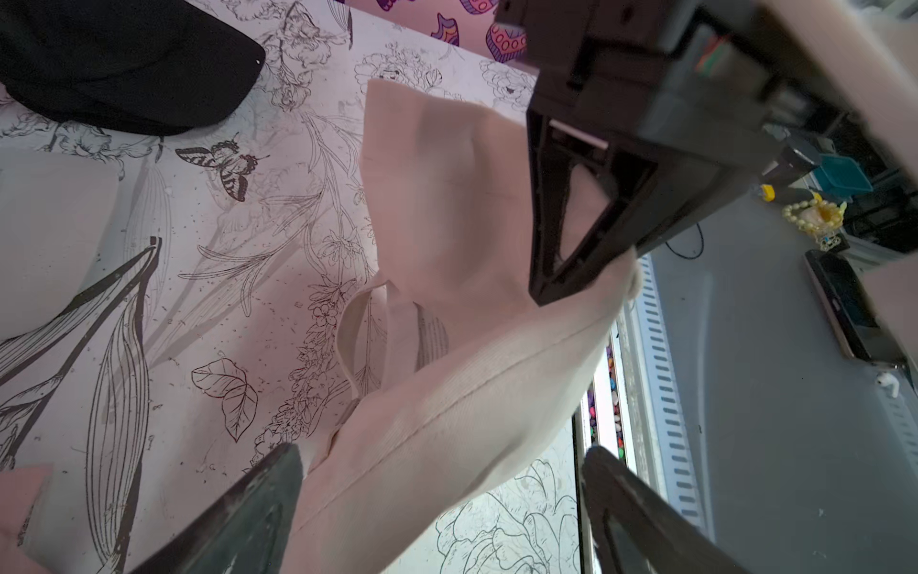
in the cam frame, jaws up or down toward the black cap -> The answer is up.
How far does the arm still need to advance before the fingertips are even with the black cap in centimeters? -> About 31.2 cm, forward only.
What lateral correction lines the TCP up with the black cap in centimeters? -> Approximately 29.5 cm left.
